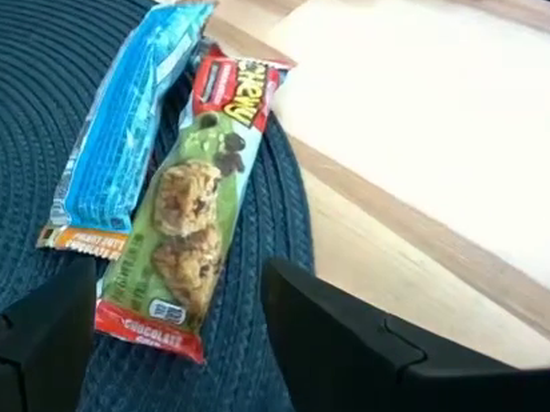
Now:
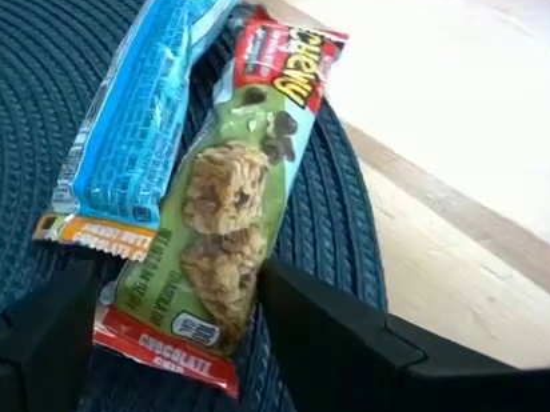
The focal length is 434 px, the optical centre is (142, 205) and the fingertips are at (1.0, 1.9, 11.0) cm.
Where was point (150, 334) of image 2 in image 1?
[133, 319]
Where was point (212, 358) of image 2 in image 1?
[182, 334]
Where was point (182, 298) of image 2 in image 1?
[154, 287]
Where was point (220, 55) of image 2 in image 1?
[186, 87]
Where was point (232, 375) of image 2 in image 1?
[199, 346]
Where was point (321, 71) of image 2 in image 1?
[266, 95]
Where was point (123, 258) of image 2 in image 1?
[104, 258]
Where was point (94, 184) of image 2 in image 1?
[80, 201]
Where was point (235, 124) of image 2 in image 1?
[192, 146]
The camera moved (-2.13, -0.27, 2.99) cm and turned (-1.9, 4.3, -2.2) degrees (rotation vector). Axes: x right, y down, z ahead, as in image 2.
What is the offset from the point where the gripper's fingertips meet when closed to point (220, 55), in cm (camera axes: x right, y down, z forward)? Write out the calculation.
In image 1: (186, 87)
Lens distortion: small
With the camera's turn undone = (186, 87) rotated by (1.9, -4.3, 2.2) degrees = (158, 73)
Disparity in x = 158 - 220 = -62 px
Pixels from centre = 158 - 142 = 16 px
Depth = (focal length * move right - pixels from centre * move ahead) / disparity = (434 * (-2.13) - 16 * 2.99) / (-62) = (-924.42 - 47.84) / (-62) = -972.26 / (-62) = 15.7 cm
Right of the camera = (x - centre x) * depth / focal length = (220 - 142) * 15.7 / 434 = 2.8 cm
Down from the camera = (y - centre y) * depth / focal length = (55 - 205) * 15.7 / 434 = -5.4 cm
From the fingertips = (right, down, depth) - fingertips = (2.8, -5.4, 15.7) - (1.0, 1.9, 11.0) = (1.8, -7.3, 4.7) cm
Would the fingertips close on that exact spot? no
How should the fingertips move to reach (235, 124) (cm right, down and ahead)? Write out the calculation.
In image 1: (192, 146)
Lens distortion: small
With the camera's turn undone = (192, 146) rotated by (1.9, -4.3, 2.2) degrees = (162, 133)
Disparity in x = 162 - 235 = -73 px
Pixels from centre = 162 - 142 = 20 px
Depth = (focal length * move right - pixels from centre * move ahead) / disparity = (434 * (-2.13) - 20 * 2.99) / (-73) = (-924.42 - 59.8) / (-73) = -984.22 / (-73) = 13.5 cm
Right of the camera = (x - centre x) * depth / focal length = (235 - 142) * 13.5 / 434 = 2.9 cm
Down from the camera = (y - centre y) * depth / focal length = (124 - 205) * 13.5 / 434 = -2.5 cm
From the fingertips = (right, down, depth) - fingertips = (2.9, -2.5, 13.5) - (1.0, 1.9, 11.0) = (1.9, -4.4, 2.5) cm
Would the fingertips close on that exact spot? no
